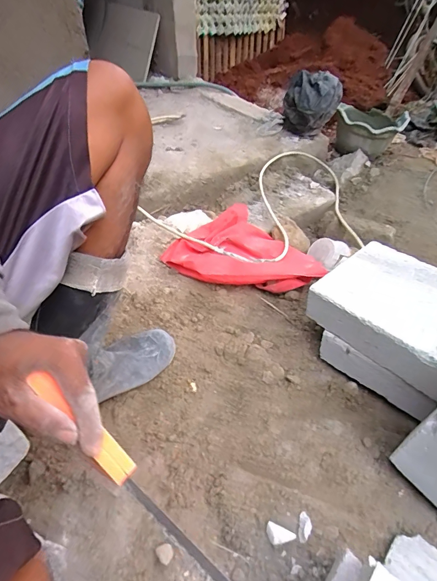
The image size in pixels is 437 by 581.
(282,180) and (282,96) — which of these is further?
(282,96)

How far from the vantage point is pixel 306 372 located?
70.1cm

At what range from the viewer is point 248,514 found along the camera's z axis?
494mm

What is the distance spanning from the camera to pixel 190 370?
67.5 cm

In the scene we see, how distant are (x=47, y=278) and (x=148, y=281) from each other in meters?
0.382

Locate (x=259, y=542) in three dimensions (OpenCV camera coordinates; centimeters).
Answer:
(5.3, 32.5, 47.9)

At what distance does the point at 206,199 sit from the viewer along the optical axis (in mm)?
1108

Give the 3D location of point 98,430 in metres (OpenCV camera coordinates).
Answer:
(-0.099, 0.116, 0.306)

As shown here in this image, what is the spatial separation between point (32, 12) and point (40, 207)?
425mm

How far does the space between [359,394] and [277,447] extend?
0.195m

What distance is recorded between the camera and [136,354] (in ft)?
2.089

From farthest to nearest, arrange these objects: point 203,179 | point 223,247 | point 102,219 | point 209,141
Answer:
point 209,141, point 203,179, point 223,247, point 102,219

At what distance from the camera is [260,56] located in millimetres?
2159

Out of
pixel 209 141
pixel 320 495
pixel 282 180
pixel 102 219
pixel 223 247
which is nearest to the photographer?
pixel 102 219

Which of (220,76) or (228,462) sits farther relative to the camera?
(220,76)

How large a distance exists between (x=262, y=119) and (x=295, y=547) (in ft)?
4.391

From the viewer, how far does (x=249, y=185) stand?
113.4 cm

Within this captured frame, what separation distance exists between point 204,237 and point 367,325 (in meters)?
0.484

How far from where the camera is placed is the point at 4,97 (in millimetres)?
641

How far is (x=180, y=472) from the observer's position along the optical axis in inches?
21.18

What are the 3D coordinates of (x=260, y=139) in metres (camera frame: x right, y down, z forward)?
(0.148, -0.527, 1.272)

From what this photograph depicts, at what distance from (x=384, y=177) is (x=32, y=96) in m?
1.166

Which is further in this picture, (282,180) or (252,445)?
(282,180)
